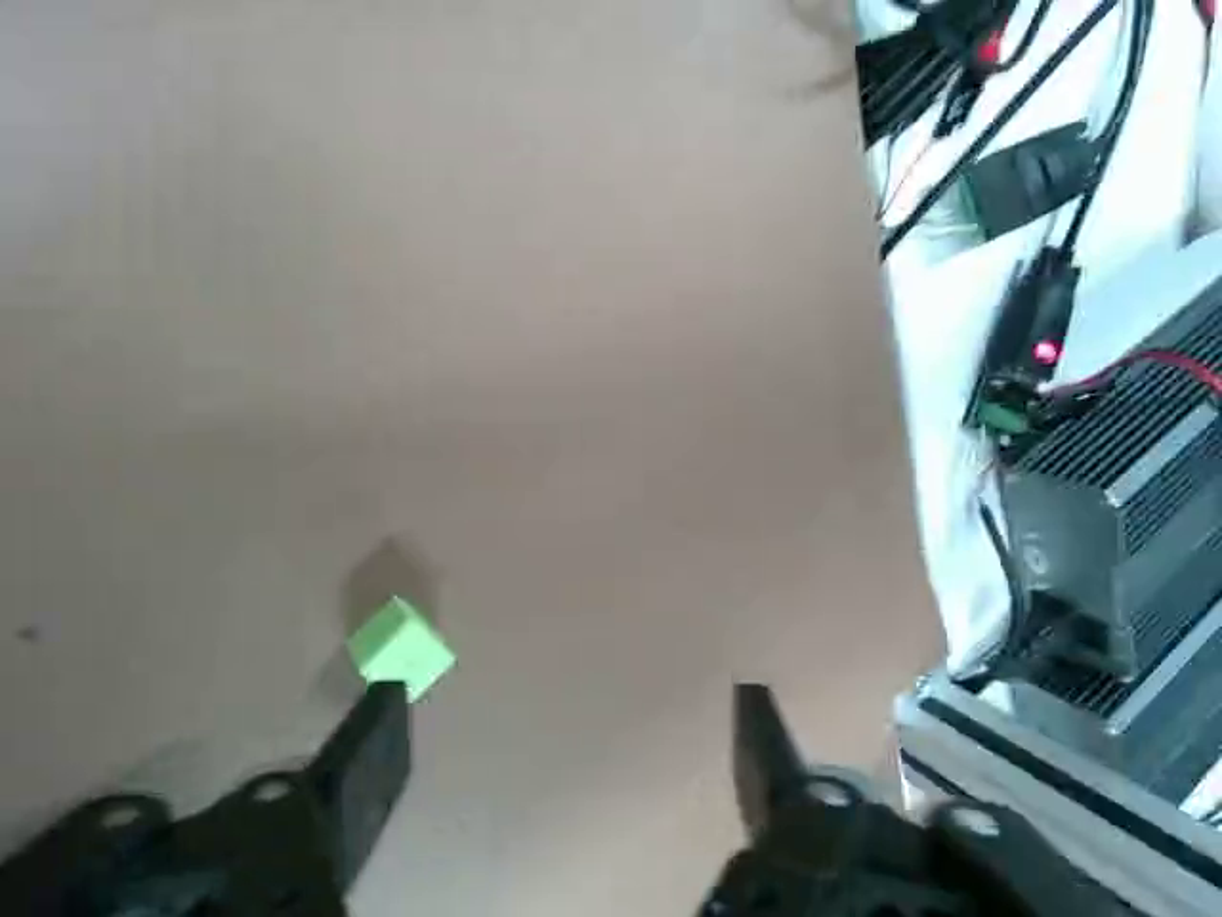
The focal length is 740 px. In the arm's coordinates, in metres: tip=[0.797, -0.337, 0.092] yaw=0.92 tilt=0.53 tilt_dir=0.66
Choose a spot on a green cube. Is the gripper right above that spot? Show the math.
Green cube: at (401, 646)
Where the gripper would land: (458, 575)
Error right in the picture ≈ -0.024 m
Error up in the picture ≈ -0.005 m
Picture right, in the arm's axes = (cos(yaw), sin(yaw)) = (cos(0.92), sin(0.92)) = (0.606, 0.796)
Picture up, in the arm's axes = (-sin(yaw), cos(yaw)) = (-0.796, 0.606)
Move = error right × picture right + error up × picture up = -0.024 × (0.606, 0.796) + (-0.005) × (-0.796, 0.606) = (-0.011, -0.022) m
New position = tip + move = (0.797, -0.337) + (-0.011, -0.022) = (0.786, -0.359) m
Length of the move = √((-0.011)² + (-0.022)²) = 0.025 m
Lined up (within 0.02 m)? 0.025 ≥ 0.02, so no
